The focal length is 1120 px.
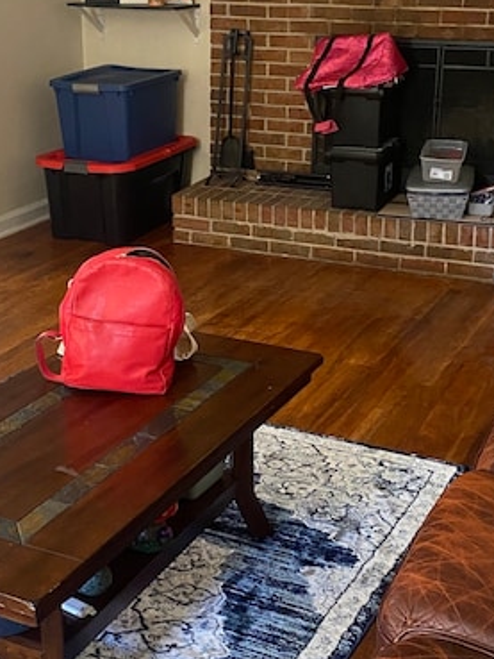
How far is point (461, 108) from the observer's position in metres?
4.92

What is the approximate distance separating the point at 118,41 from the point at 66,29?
266 mm

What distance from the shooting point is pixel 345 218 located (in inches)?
190

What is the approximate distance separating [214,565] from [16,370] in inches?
54.3

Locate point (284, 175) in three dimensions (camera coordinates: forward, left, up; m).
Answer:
(5.31, -0.18, 0.73)

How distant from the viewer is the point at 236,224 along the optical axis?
5.05 meters

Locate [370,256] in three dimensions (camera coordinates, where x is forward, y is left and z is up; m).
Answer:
(4.84, -0.53, 0.32)

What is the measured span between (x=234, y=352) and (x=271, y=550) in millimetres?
473

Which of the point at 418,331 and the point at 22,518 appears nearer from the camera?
the point at 22,518

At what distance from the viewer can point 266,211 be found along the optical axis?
196 inches

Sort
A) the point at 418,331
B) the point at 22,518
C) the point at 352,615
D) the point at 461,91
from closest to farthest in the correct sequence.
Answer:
the point at 22,518 < the point at 352,615 < the point at 418,331 < the point at 461,91

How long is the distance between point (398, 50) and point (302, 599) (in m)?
2.98

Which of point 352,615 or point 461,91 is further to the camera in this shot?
point 461,91

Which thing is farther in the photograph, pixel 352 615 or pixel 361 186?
pixel 361 186

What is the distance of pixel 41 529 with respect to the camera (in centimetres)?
192

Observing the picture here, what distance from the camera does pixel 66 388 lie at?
2455mm

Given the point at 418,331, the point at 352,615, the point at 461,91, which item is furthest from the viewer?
the point at 461,91

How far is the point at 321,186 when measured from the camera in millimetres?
5194

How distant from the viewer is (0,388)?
248 centimetres

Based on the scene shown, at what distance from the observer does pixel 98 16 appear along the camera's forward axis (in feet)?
18.3

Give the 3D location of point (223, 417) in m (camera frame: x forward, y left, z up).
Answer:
(2.33, 0.05, -0.18)

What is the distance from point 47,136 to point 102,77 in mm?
483

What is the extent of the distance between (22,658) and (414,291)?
2898mm
